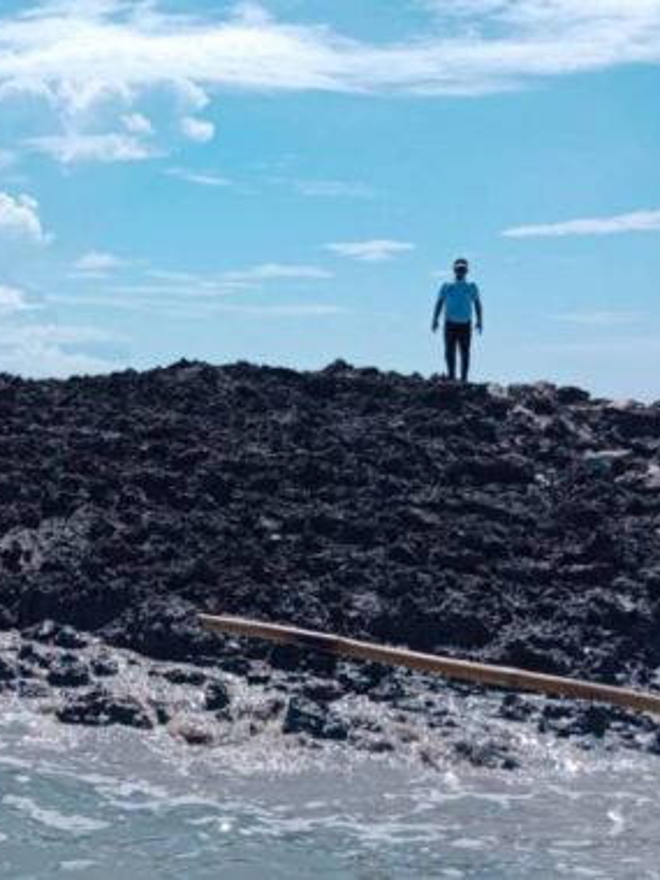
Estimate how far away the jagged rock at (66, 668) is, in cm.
1270.3
